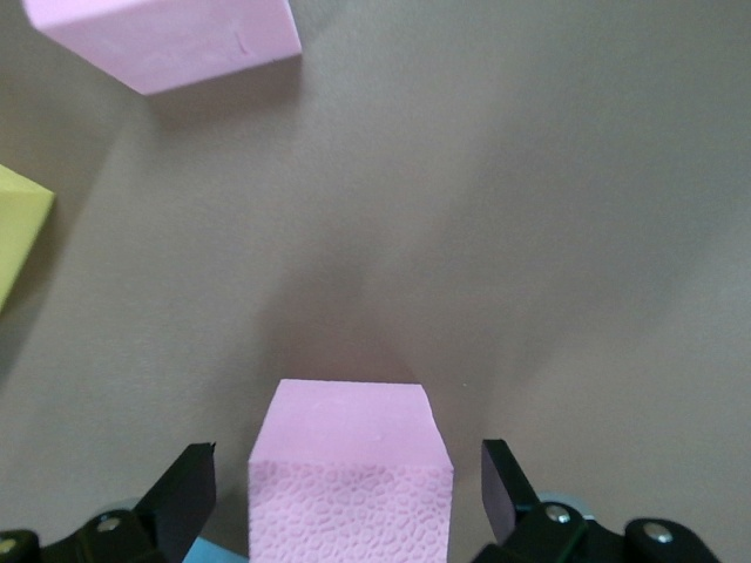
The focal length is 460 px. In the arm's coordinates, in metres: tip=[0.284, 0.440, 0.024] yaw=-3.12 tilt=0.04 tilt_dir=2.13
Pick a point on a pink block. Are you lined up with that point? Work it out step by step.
Pink block: at (350, 469)
Going straight down, the gripper lands at: (348, 448)
Gap right in the picture ~ 0.002 m
Gap up in the picture ~ 0.013 m, ignoring height (the point only appears below the landing spot because of the viewpoint)
Picture right, in the arm's axes = (cos(yaw), sin(yaw)) = (cos(-3.12), sin(-3.12)) = (-1.000, -0.022)
Picture up, in the arm's axes = (-sin(yaw), cos(yaw)) = (0.022, -1.000)
Move = gap right * picture right + gap up * picture up = 0.002 * (-1.000, -0.022) + 0.013 * (0.022, -1.000) = (-0.002, -0.013) m
Goal = tip + move = (0.284, 0.440) + (-0.002, -0.013) = (0.282, 0.427) m
Length of the move = sqrt((-0.002)**2 + (-0.013)**2) = 0.013 m
Lined up (within 0.02 m)? 0.013 < 0.02, so yes
